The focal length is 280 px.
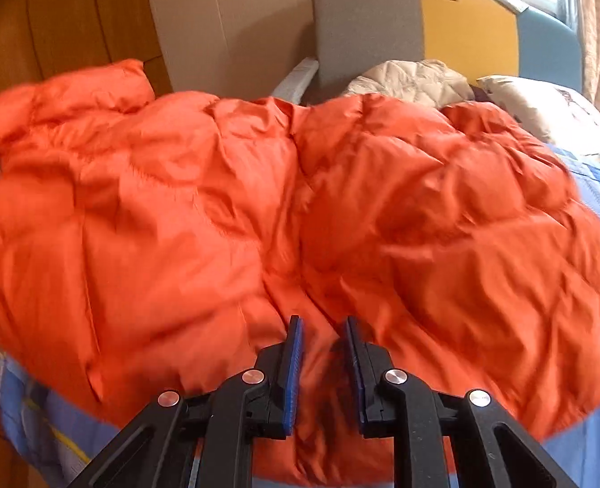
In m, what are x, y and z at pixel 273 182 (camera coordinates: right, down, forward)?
(-0.015, -0.035, 0.155)

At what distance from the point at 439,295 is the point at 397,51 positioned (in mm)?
974

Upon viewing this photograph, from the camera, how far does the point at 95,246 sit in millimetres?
106

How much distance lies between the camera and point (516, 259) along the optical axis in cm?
9.7

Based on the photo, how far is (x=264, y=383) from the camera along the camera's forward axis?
2.89 inches

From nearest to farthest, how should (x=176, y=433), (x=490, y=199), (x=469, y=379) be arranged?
(x=176, y=433), (x=469, y=379), (x=490, y=199)

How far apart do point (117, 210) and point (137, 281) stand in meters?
0.037

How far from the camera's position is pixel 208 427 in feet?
0.179

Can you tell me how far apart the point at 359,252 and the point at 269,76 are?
1.411 metres

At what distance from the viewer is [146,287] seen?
0.106m

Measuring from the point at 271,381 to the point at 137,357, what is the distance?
0.223 ft

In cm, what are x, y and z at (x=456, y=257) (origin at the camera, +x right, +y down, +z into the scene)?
(6.8, 0.5, 10.6)

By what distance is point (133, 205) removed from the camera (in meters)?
0.114

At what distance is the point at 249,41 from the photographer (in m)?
1.088

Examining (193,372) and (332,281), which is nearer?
(193,372)

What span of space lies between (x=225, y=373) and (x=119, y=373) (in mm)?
54

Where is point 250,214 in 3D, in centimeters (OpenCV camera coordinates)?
(-2.6, -1.5, 14.0)

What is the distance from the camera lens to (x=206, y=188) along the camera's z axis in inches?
5.42

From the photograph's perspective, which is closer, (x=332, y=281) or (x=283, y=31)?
(x=332, y=281)

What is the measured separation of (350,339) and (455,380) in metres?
0.047

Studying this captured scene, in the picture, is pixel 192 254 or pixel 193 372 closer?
pixel 193 372

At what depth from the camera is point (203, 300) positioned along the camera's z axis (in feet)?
0.368

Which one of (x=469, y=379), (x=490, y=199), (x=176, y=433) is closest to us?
(x=176, y=433)
